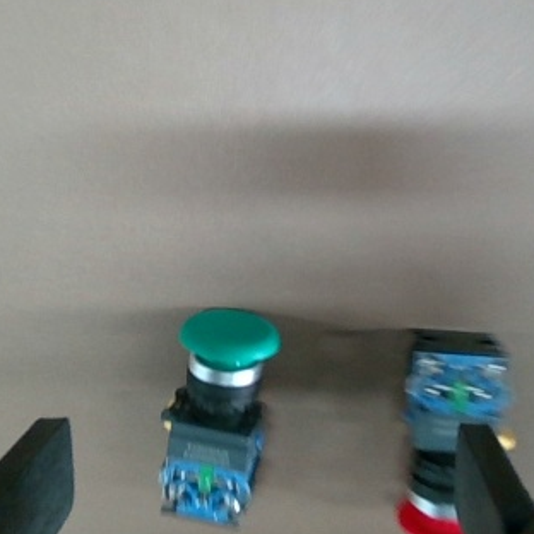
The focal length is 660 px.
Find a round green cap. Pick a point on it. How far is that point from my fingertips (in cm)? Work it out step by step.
Where the fingertips would meet: pixel (270, 440), depth ≈ 16.4 cm
Round green cap: pixel (228, 338), depth ≈ 25.2 cm
Ahead = object depth - fingertip depth = 25.2 - 16.4 = 8.8 cm
Right of the fingertips ≈ -2.2 cm
Down from the fingertips ≈ -0.7 cm
Distance = √(ahead² + right² + down²) = √(8.8² + (-2.2)² + (-0.7)²) = 9.1 cm
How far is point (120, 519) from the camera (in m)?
0.29
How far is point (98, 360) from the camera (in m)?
0.28
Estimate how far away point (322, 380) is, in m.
0.28
